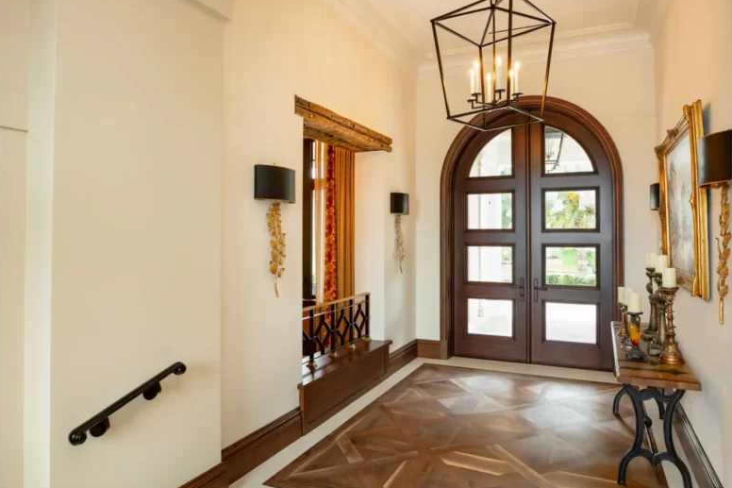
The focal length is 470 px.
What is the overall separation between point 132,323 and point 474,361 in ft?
14.5

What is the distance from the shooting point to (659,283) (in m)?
3.15

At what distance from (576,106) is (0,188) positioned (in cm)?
519

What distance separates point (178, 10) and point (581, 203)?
14.9 ft

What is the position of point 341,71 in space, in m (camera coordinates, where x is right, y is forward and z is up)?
(-0.21, 4.30, 1.58)

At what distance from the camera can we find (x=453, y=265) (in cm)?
597

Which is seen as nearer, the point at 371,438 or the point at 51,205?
the point at 51,205

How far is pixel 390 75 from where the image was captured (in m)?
5.28

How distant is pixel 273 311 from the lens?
11.1 feet

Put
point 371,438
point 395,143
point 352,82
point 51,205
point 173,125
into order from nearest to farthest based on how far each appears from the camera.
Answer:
point 51,205
point 173,125
point 371,438
point 352,82
point 395,143

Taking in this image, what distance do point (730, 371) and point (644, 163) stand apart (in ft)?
11.1

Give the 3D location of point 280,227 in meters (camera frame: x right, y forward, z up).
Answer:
(-0.61, 3.40, 0.12)

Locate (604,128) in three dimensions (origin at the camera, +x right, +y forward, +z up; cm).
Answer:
(264, 507, 127)

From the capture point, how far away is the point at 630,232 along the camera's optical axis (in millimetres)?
4992

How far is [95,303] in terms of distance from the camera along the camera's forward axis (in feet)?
6.91

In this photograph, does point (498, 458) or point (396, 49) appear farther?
point (396, 49)

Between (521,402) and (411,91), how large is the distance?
3.83m

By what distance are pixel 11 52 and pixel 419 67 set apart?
4.68 metres

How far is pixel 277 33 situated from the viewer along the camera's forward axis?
3410 millimetres

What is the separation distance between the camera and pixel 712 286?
2.41 metres

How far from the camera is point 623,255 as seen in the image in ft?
16.4

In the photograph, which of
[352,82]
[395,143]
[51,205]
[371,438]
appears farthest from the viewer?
[395,143]
